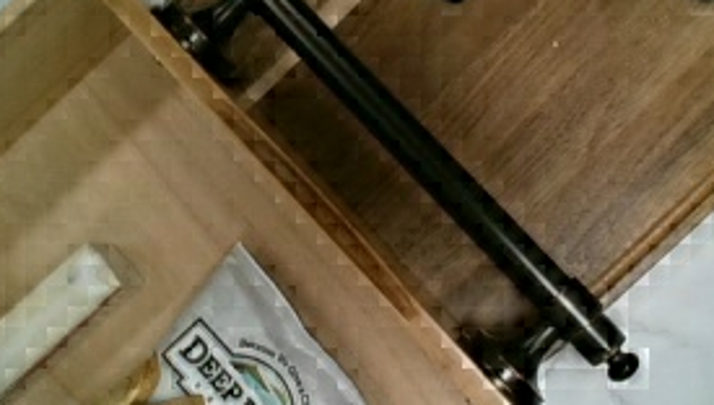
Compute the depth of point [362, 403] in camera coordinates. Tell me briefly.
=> The estimated depth of point [362, 403] from the camera is 0.420 m.
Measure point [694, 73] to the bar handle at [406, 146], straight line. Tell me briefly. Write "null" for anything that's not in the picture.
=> The vector from point [694, 73] to the bar handle at [406, 146] has a length of 0.175 m.
